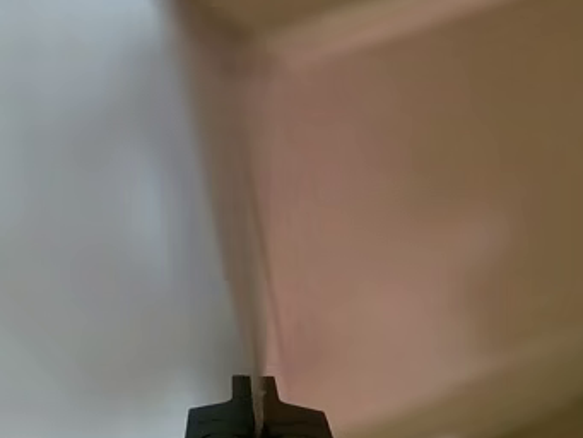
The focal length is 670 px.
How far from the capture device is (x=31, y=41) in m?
0.25

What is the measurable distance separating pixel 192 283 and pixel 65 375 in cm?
6.1

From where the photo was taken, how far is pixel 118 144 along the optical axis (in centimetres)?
26.2

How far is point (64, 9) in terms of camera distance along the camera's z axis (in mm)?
254

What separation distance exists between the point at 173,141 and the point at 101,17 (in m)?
0.06

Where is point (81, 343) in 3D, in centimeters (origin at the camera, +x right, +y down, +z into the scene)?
(-8.2, 4.8, 26.0)

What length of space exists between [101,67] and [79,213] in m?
0.06

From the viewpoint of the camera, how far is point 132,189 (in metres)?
0.27

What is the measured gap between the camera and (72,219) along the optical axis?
0.26 m

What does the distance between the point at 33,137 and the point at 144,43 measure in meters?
0.06

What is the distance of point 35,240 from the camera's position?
25.2cm

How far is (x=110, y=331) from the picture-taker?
264mm

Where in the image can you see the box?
(469, 197)

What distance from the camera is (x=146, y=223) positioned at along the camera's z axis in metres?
0.27

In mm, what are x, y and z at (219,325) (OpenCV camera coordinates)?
(-30, 44, 283)
